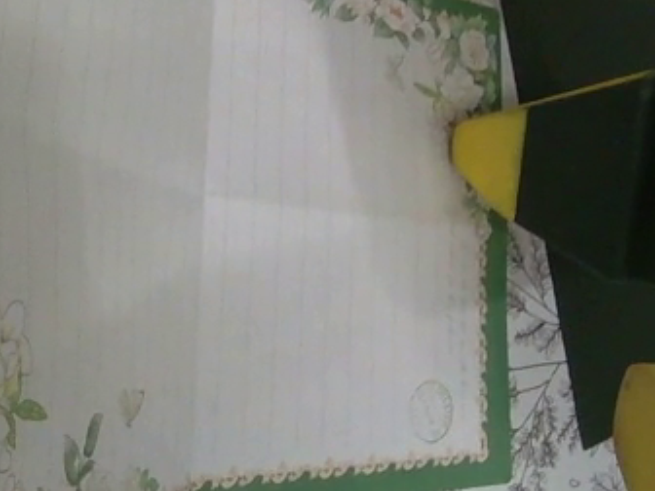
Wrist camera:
- Would a 20 centimetres advance of the TCP along its approach vector fall short of the letter at pixel <180, 174>?
- no
- What lateral offset separates the letter at pixel <180, 174> from the gripper's fingertips? Answer in centimeters.
- 1.4 centimetres left
